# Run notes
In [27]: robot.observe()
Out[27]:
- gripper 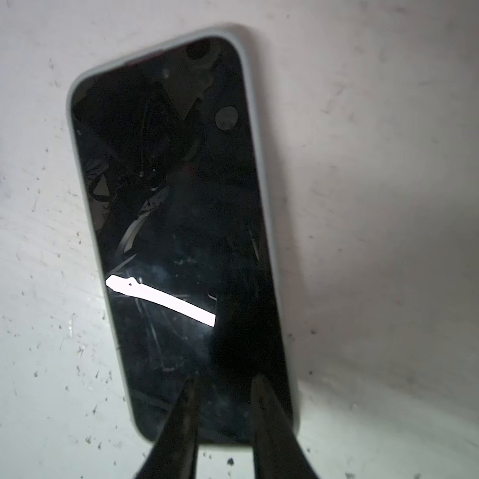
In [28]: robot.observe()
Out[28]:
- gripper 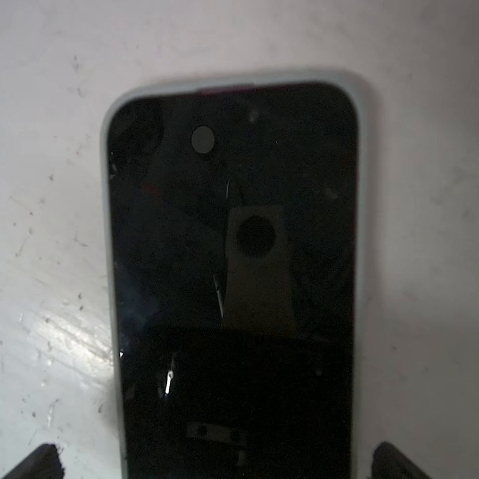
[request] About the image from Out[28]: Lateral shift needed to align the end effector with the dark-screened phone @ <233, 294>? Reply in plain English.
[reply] Best guess: 0.6 cm to the right.
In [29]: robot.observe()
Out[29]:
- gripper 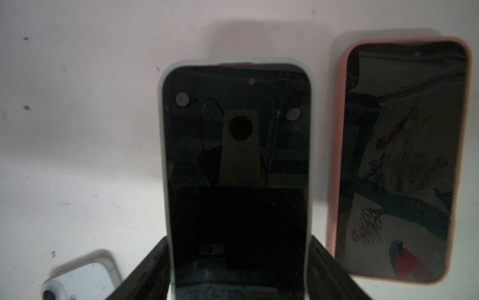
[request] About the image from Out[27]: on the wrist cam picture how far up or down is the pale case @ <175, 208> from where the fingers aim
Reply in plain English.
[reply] Estimate: 5.0 cm up.
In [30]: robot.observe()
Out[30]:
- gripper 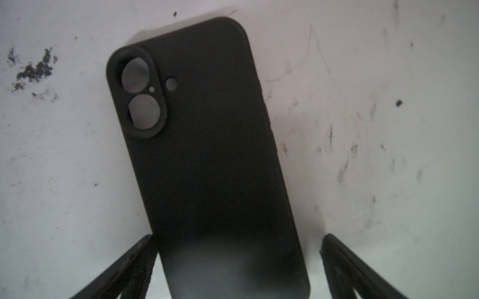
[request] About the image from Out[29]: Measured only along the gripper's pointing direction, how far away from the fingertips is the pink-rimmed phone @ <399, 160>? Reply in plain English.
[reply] Estimated 3.2 cm.
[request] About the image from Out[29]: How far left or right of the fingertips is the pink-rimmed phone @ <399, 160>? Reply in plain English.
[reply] My estimate is 10.7 cm to the right.
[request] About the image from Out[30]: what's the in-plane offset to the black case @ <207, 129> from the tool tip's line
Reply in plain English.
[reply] Approximately 1.5 cm to the left and 5.6 cm up.
